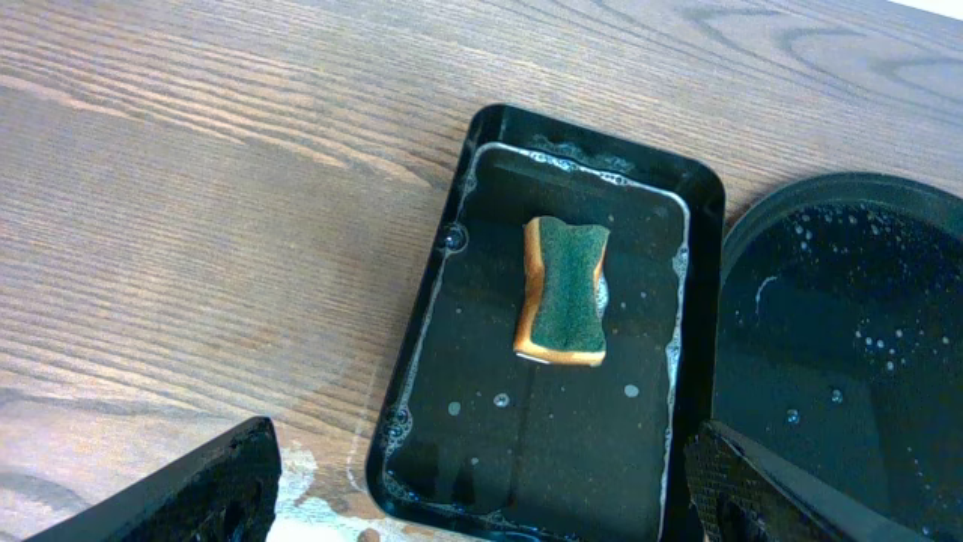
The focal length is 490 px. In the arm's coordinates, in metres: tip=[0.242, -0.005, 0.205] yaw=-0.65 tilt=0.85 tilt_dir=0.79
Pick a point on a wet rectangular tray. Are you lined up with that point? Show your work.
Wet rectangular tray: at (482, 438)
Spot straight below the gripper: (427, 459)
Error right in the image ≈ 0.032 m
Error up in the image ≈ 0.011 m
Image right, in the arm's axes = (cos(yaw), sin(yaw)) = (cos(-0.65), sin(-0.65)) = (0.796, -0.605)
Image up, in the arm's axes = (-sin(yaw), cos(yaw)) = (0.605, 0.796)
Move = error right * image right + error up * image up = 0.032 * (0.796, -0.605) + 0.011 * (0.605, 0.796) = (0.032, -0.011) m
Goal = tip + move = (0.242, -0.005) + (0.032, -0.011) = (0.274, -0.016) m
Distance to move = sqrt(0.032^2 + (-0.011)^2) = 0.034 m
Lined up (within 0.02 m)? 0.034 >= 0.02, so no
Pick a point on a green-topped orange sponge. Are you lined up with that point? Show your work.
Green-topped orange sponge: at (565, 294)
Spot straight below the gripper: (427, 459)
Error right in the image ≈ 0.078 m
Error up in the image ≈ 0.097 m
Image right, in the arm's axes = (cos(yaw), sin(yaw)) = (cos(-0.65), sin(-0.65)) = (0.796, -0.605)
Image up, in the arm's axes = (-sin(yaw), cos(yaw)) = (0.605, 0.796)
Move = error right * image right + error up * image up = 0.078 * (0.796, -0.605) + 0.097 * (0.605, 0.796) = (0.121, 0.030) m
Goal = tip + move = (0.242, -0.005) + (0.121, 0.030) = (0.363, 0.025) m
Distance to move = sqrt(0.121^2 + 0.030^2) = 0.125 m
Lined up (within 0.02 m)? 0.125 >= 0.02, so no
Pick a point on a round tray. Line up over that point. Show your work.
Round tray: at (843, 378)
Spot straight below the gripper: (427, 459)
Error right in the image ≈ 0.290 m
Error up in the image ≈ 0.056 m
Image right, in the arm's axes = (cos(yaw), sin(yaw)) = (cos(-0.65), sin(-0.65)) = (0.796, -0.605)
Image up, in the arm's axes = (-sin(yaw), cos(yaw)) = (0.605, 0.796)
Move = error right * image right + error up * image up = 0.290 * (0.796, -0.605) + 0.056 * (0.605, 0.796) = (0.265, -0.131) m
Goal = tip + move = (0.242, -0.005) + (0.265, -0.131) = (0.507, -0.136) m
Distance to move = sqrt(0.265^2 + (-0.131)^2) = 0.296 m
Lined up to begin with (within 0.02 m)? 0.296 >= 0.02, so no
